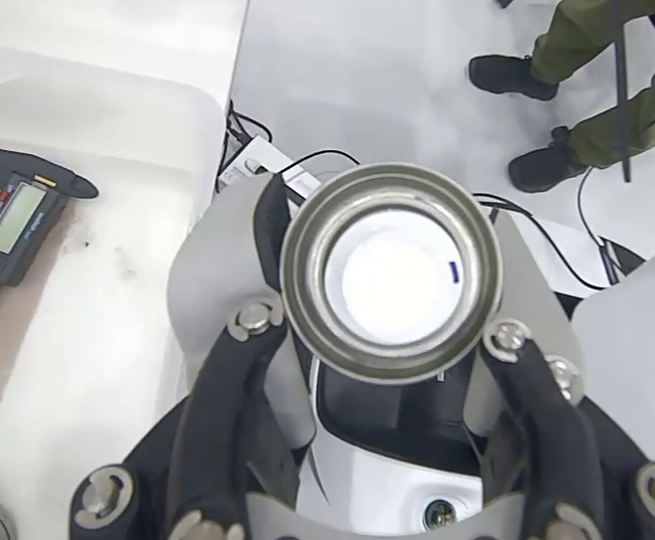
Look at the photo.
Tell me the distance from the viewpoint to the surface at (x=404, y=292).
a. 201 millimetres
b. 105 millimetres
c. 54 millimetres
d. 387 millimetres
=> b. 105 millimetres
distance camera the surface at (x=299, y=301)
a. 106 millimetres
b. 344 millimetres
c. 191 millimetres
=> a. 106 millimetres
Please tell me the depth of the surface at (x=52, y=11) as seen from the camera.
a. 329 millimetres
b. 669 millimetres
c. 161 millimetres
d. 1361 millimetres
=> a. 329 millimetres
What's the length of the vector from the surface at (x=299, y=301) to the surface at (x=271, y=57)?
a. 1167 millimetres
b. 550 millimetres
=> a. 1167 millimetres
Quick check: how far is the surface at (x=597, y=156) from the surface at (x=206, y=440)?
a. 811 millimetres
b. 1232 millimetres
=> b. 1232 millimetres
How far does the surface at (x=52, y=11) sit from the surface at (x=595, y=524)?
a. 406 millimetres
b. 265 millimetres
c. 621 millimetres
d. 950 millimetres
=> a. 406 millimetres
